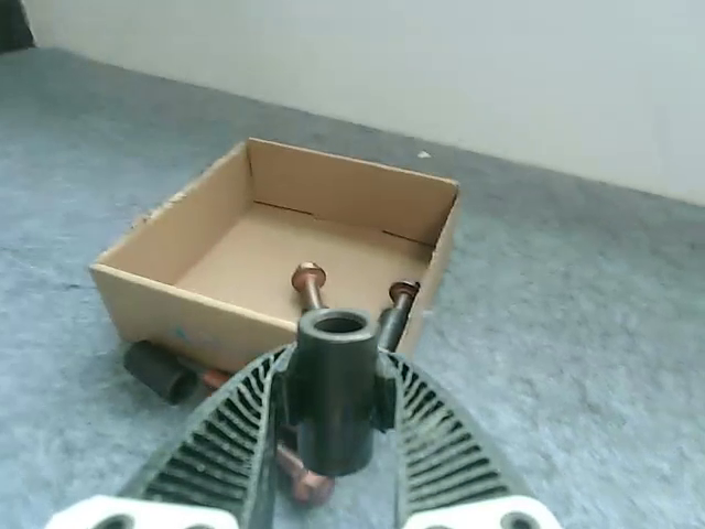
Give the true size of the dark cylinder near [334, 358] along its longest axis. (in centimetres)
3.8 centimeters
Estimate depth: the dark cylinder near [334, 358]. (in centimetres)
10.3 centimeters
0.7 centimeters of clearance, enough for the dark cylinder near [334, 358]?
no
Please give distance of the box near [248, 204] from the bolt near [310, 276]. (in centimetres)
10.4 centimeters
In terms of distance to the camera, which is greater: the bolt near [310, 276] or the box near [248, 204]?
the box
